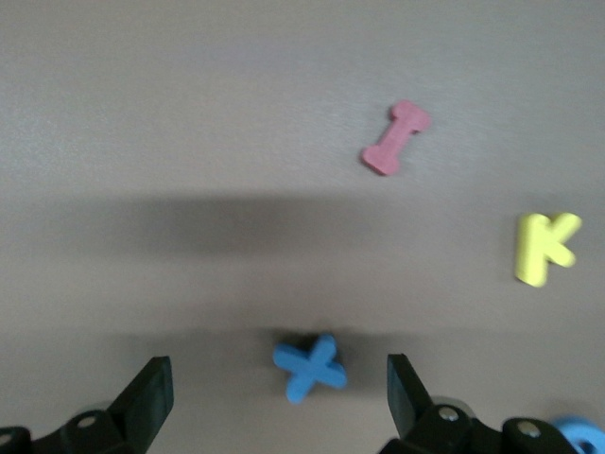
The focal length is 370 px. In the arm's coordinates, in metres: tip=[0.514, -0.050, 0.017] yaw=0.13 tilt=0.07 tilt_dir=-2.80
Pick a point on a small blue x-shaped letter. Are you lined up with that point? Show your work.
Small blue x-shaped letter: at (314, 366)
Spot straight below the gripper: (284, 344)
Gap right in the image ~ 0.015 m
Gap up in the image ~ -0.010 m
Image right, in the arm's axes = (cos(yaw), sin(yaw)) = (cos(0.13), sin(0.13)) = (0.992, 0.130)
Image up, in the arm's axes = (-sin(yaw), cos(yaw)) = (-0.130, 0.992)
Move = gap right * image right + gap up * image up = 0.015 * (0.992, 0.130) + (-0.010) * (-0.130, 0.992) = (0.016, -0.008) m
Goal = tip + move = (0.514, -0.050) + (0.016, -0.008) = (0.530, -0.058) m
Length of the move = sqrt(0.016**2 + (-0.008)**2) = 0.018 m
Lined up (within 0.02 m)? 0.018 < 0.02, so yes
